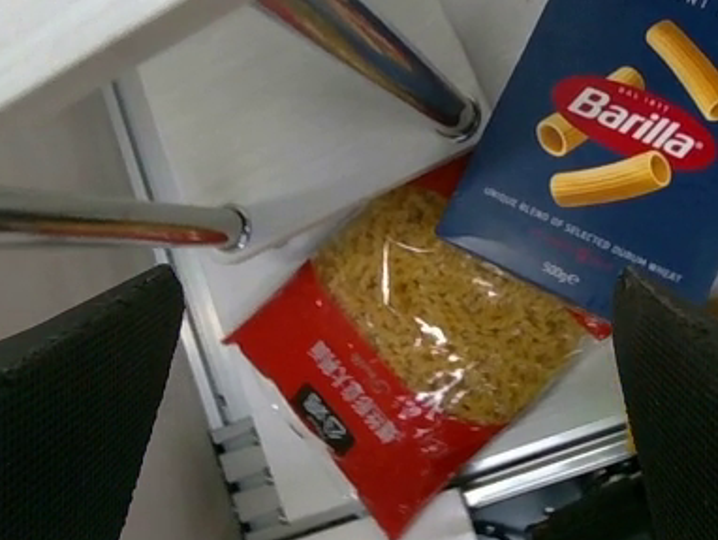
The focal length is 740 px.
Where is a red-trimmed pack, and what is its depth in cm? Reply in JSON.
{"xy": [403, 347], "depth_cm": 45.2}
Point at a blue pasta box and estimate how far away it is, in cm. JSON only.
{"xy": [628, 142], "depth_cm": 38.1}
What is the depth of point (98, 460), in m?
0.110
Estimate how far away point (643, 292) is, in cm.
12.6
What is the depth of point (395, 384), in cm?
45.1
